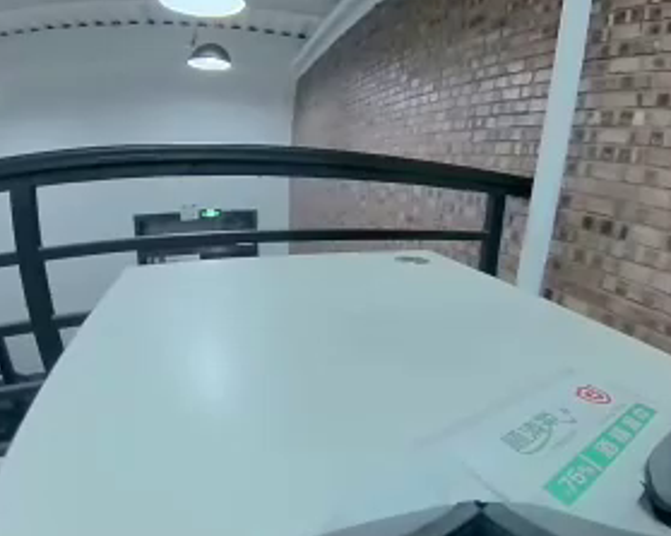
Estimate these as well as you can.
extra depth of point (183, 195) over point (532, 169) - 4.737 m
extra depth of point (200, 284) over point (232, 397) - 0.296 m
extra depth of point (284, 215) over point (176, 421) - 6.428 m
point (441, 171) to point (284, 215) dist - 5.699 m
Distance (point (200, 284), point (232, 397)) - 0.328 m
